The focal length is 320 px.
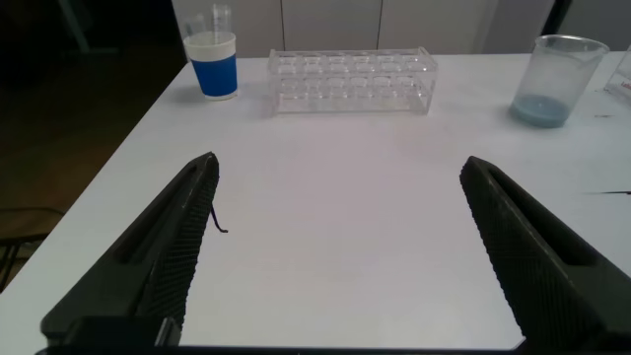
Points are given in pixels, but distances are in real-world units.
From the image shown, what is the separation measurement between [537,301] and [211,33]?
0.524m

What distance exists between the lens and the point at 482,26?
1.050 meters

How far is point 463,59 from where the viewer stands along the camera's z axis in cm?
63.9

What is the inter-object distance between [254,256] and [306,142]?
0.611ft

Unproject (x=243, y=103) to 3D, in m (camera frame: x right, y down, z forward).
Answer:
(-0.108, -0.119, 0.517)

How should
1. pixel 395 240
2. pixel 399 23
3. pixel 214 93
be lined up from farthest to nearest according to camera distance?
pixel 399 23 → pixel 214 93 → pixel 395 240

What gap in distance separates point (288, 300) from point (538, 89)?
42.5 centimetres

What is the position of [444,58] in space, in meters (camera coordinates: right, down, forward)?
(0.274, -0.239, 0.644)

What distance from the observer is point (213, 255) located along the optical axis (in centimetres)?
29.6

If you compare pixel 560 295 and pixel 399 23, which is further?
pixel 399 23

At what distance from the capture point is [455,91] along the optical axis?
21.02 inches

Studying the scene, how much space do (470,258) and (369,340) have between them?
0.123 metres

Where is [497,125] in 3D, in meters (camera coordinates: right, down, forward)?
(0.268, -0.072, 0.451)

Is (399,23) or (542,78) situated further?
(399,23)

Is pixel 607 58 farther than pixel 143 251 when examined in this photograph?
Yes

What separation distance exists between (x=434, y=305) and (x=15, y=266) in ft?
4.560

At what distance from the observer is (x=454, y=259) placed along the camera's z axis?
28.7cm

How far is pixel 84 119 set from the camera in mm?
1979

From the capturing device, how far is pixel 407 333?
0.787 feet

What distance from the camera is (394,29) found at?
4.147 feet

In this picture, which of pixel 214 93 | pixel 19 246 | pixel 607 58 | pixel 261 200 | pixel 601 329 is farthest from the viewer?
pixel 19 246

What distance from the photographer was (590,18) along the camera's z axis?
1.412m

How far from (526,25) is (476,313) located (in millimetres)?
1314
